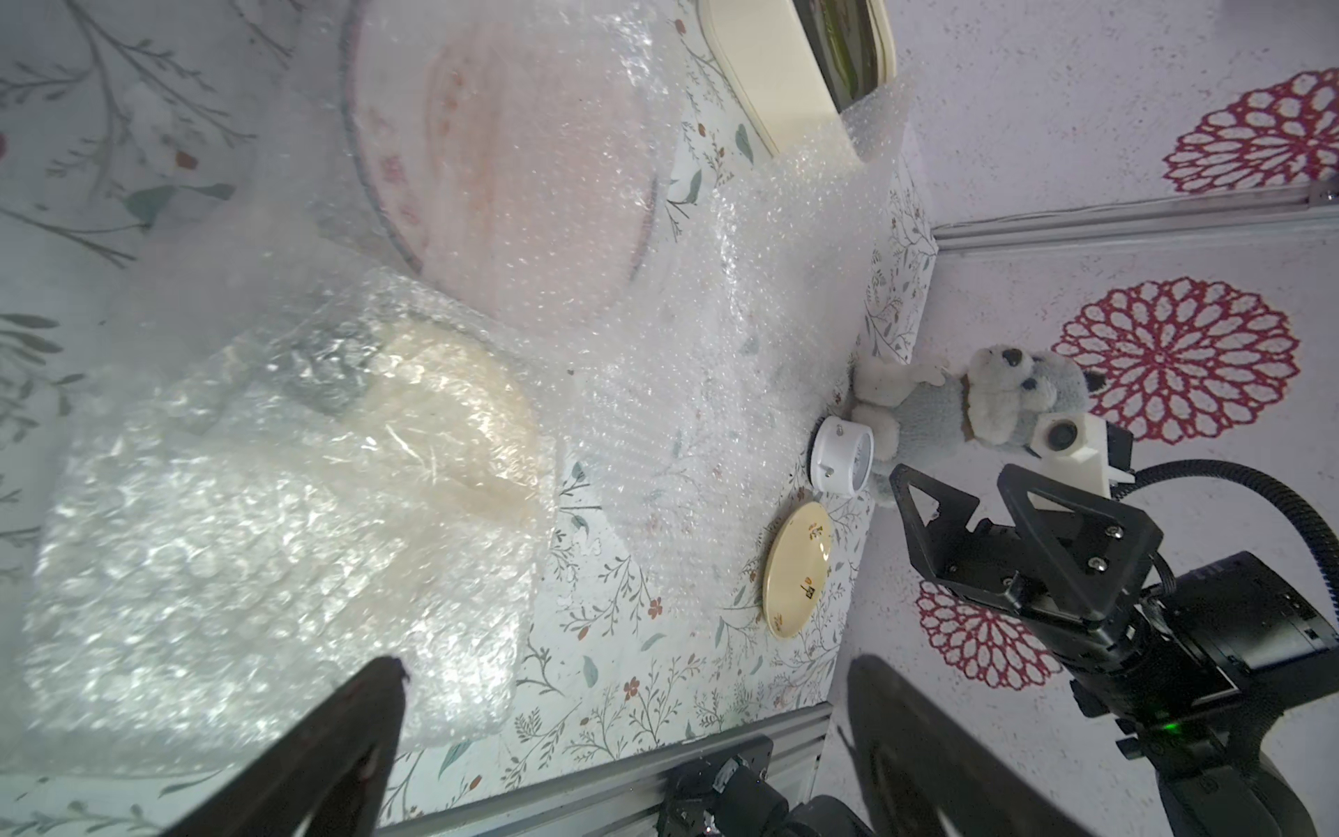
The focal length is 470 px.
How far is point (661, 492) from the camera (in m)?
0.368
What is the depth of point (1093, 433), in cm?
31.5
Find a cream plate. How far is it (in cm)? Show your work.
Position in the image: (802, 547)
Endpoints: (783, 638), (810, 502)
Apparent size = √((810 − 783)² + (638 − 502)²) = 139 px
Actual size ≈ 15.4 cm
Depth = focal length × actual size / apparent size = 470 × 15.4 / 139 = 52.1 cm
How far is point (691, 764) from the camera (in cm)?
45.8
